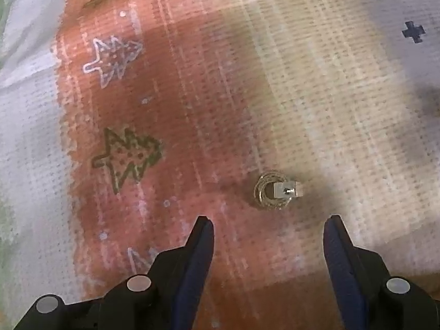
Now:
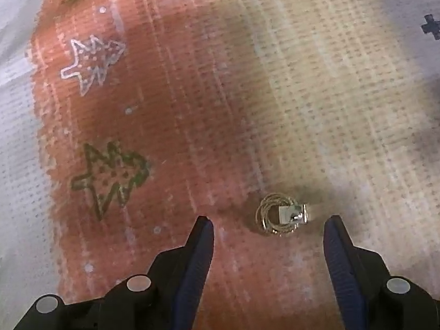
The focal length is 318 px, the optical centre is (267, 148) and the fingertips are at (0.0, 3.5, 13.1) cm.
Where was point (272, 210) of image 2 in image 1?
[268, 186]
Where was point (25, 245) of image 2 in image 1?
[42, 219]
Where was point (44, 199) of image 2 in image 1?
[63, 178]
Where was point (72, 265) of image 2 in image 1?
[88, 233]
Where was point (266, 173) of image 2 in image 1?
[263, 155]
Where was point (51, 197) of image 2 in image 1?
[71, 176]
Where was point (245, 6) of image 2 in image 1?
[248, 13]
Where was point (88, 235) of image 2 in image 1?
[105, 207]
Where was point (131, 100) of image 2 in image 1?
[147, 92]
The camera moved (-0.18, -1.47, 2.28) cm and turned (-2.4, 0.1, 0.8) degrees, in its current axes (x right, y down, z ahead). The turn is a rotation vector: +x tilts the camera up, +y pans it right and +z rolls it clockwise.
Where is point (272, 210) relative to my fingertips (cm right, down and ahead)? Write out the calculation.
In image 1: (268, 186)
Lens distortion: small
Without the rotation = (268, 186) rotated by (2.4, -0.1, -0.8) degrees = (268, 173)
Parallax in y = 173 - 210 = -37 px
Pixels from centre = 173 - 148 = 25 px
Depth = (focal length * move down - pixels from centre * move ahead) / parallax = (318 * (-1.47) - 25 * 2.28) / (-37) = (-467.46 - 57) / (-37) = -524.46 / (-37) = 14.2 cm
Right of the camera = (x - centre x) * depth / focal length = (272 - 267) * 14.2 / 318 = 0.2 cm
Down from the camera = (y - centre y) * depth / focal length = (210 - 148) * 14.2 / 318 = 2.8 cm
Offset = (right, down, depth) - fingertips = (0.2, 2.8, 14.2) - (0.0, 3.5, 13.1) = (0.2, -0.7, 1.1) cm
Is that point where the fingertips would close? maybe
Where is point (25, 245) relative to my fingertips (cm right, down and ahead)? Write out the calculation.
In image 1: (42, 219)
Lens distortion: too large to triangulate
Depth: about 12.9 cm
Right of the camera: about -13.1 cm
Down from the camera: about 5.3 cm
Offset = (right, down, depth) - fingertips = (-13.1, 5.3, 12.9) - (0.0, 3.5, 13.1) = (-13.1, 1.8, -0.2) cm
Is that point where the fingertips would close? no
